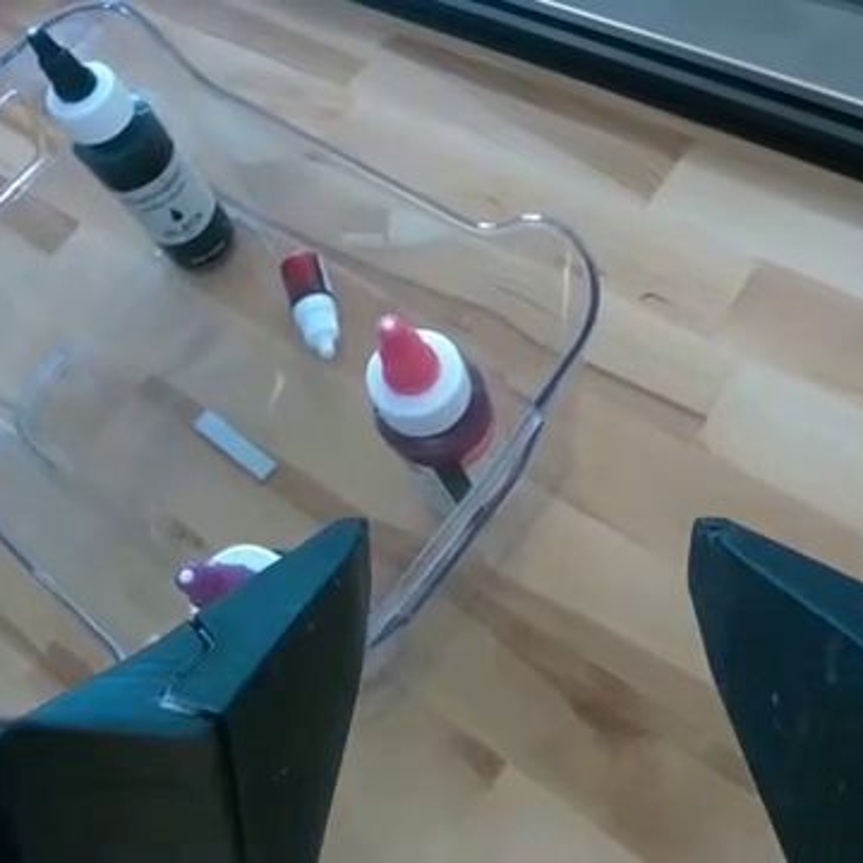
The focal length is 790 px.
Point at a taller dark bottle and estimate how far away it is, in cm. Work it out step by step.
Pixel: (133, 157)
Edges: (91, 174), (156, 114)
Apparent size = sqrt((156 - 91)^2 + (174 - 114)^2) = 88 px
True size: about 3.5 cm
Distance = focal length * true size / apparent size = 790 * 3.5 / 88 = 31.4 cm
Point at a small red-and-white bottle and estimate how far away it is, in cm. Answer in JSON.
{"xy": [310, 303], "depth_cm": 33.2}
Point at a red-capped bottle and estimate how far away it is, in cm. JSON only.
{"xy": [420, 394], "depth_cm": 20.3}
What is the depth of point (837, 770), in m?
0.074
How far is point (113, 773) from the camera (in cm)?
4.2
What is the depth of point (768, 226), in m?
0.329
